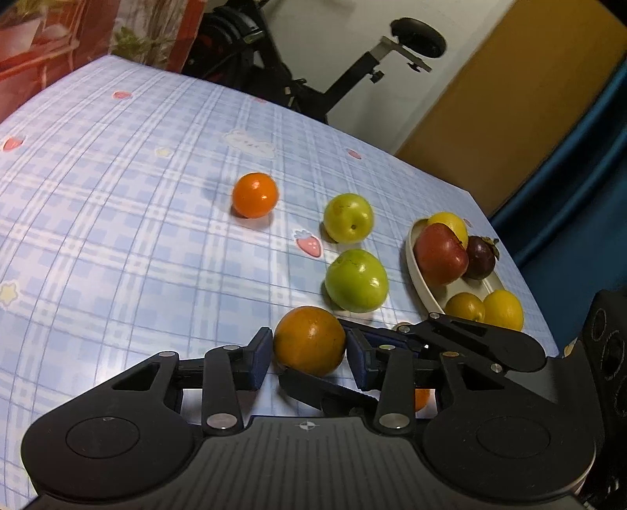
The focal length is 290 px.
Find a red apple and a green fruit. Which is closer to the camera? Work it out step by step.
Red apple: pixel (441, 255), depth ~ 24.7 cm
Green fruit: pixel (356, 280), depth ~ 19.7 cm
Compare the depths: 19.7 < 24.7
Closer to the camera: green fruit
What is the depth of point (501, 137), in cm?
55.4
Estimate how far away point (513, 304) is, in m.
0.26
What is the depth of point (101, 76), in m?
0.27
